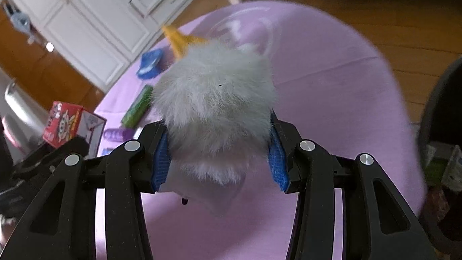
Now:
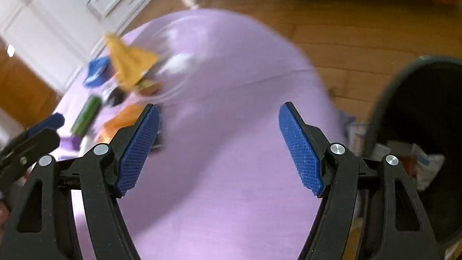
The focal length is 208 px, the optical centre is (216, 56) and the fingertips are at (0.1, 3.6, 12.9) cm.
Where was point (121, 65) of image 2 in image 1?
[181, 55]
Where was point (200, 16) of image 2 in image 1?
[262, 7]
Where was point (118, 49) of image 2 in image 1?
[177, 39]
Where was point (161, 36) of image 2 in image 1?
[222, 28]
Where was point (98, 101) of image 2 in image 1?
[153, 92]
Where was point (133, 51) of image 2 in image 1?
[194, 41]
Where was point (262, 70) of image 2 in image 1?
[335, 58]
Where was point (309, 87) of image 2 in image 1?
[382, 75]
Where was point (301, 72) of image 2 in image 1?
[373, 59]
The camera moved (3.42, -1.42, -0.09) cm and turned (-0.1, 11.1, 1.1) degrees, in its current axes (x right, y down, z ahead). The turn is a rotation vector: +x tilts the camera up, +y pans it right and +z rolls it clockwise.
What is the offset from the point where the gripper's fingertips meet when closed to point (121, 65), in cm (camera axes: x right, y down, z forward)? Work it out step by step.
Same point in image 1: (181, 55)
Lens distortion: too large to triangulate
Depth ≈ 28.5 cm
Right of the camera ≈ -14.0 cm
Down from the camera ≈ 1.2 cm
From the fingertips = (right, down, depth) - fingertips = (-14.0, 1.2, 28.5) - (0.1, 3.6, 12.9) = (-14.1, -2.4, 15.6) cm
Would closing now pinch that exact spot? no
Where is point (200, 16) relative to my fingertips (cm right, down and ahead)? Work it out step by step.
Same point in image 1: (262, 7)
Lens distortion: too large to triangulate
Depth ≈ 32.0 cm
Right of the camera ≈ -2.5 cm
Down from the camera ≈ -6.3 cm
From the fingertips = (right, down, depth) - fingertips = (-2.5, -6.3, 32.0) - (0.1, 3.6, 12.9) = (-2.6, -9.9, 19.1) cm
Would closing now pinch that exact spot? no
